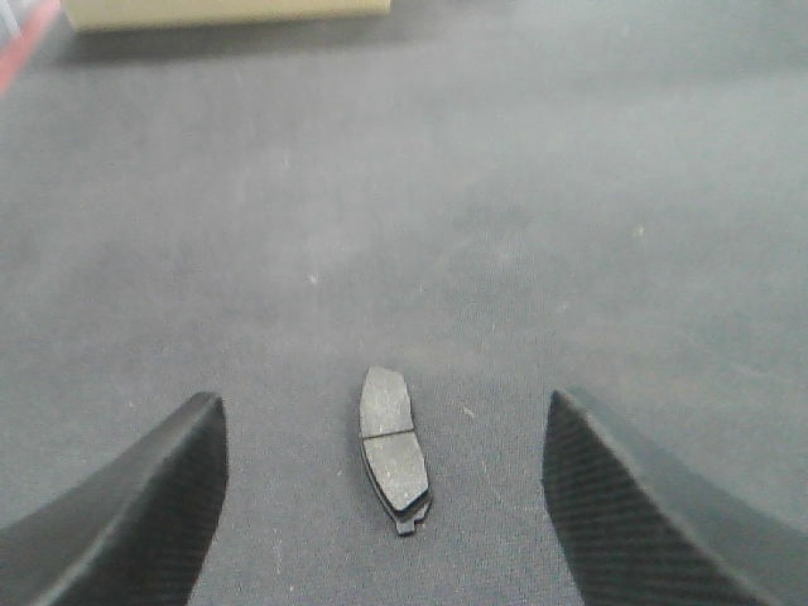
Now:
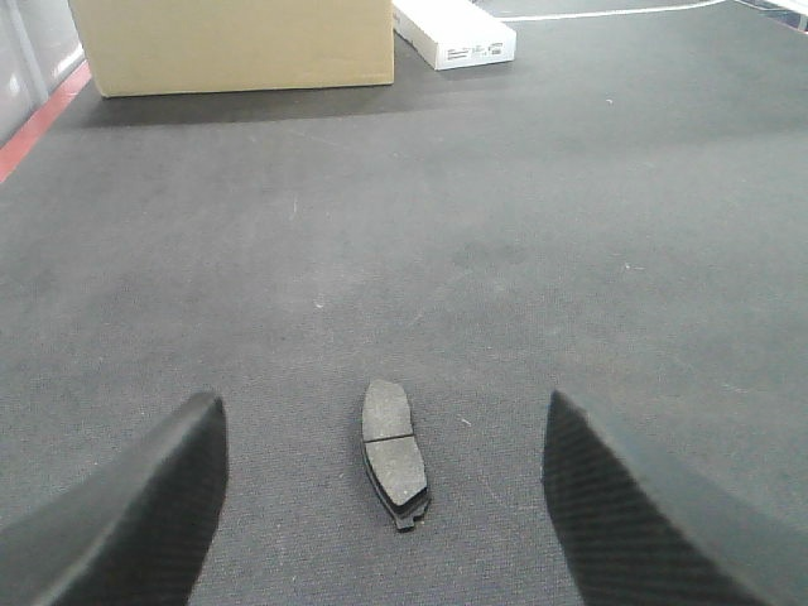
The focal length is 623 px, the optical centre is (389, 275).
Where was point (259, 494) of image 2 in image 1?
[255, 495]
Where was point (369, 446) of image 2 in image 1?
[368, 443]
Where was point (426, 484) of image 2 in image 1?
[427, 485]
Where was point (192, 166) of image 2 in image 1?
[174, 113]
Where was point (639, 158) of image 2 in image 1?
[656, 100]
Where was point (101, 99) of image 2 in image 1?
[74, 33]
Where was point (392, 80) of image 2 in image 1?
[388, 8]
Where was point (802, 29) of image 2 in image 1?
out of view
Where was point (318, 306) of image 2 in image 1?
[313, 279]
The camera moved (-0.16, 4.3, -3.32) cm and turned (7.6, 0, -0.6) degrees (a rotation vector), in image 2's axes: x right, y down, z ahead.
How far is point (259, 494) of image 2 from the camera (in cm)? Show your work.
Same point in image 1: (255, 495)
Lens distortion: small
Without the rotation = (255, 495) rotated by (-7.6, 0, 0.6) degrees = (244, 592)
Disparity in y = 592 − 494 = 98 px
Pixels from centre = 592 − 275 = 317 px
Depth = (focal length × move down − pixels from centre × move ahead) / disparity = (623 × 4.3 − 317 × (-3.32)) / 98 = (2678.9 − (-1052.44)) / 98 = 3731.34 / 98 = 38.1 cm
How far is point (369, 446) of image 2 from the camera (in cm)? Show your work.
Same point in image 1: (368, 443)
Lens distortion: small
Without the rotation = (368, 443) rotated by (-7.6, 0, 0.6) degrees = (365, 535)
Disparity in y = 535 − 446 = 89 px
Pixels from centre = 535 − 275 = 260 px
Depth = (focal length × move down − pixels from centre × move ahead) / disparity = (623 × 4.3 − 260 × (-3.32)) / 89 = (2678.9 − (-863.2)) / 89 = 3542.1 / 89 = 39.8 cm
